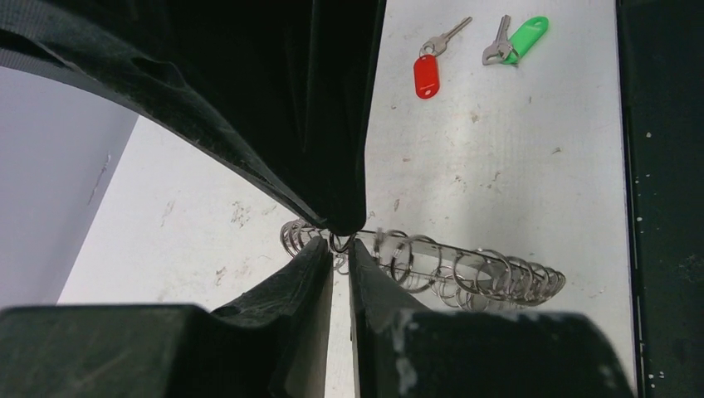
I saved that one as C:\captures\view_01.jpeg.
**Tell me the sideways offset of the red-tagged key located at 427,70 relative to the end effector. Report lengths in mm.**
right by 75

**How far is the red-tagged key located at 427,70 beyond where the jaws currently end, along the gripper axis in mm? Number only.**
226

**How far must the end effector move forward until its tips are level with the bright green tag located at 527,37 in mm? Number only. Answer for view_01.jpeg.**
210

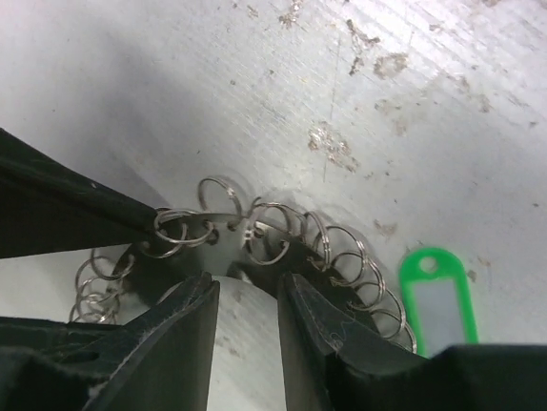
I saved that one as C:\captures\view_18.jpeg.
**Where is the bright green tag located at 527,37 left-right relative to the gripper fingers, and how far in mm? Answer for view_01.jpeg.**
right by 148

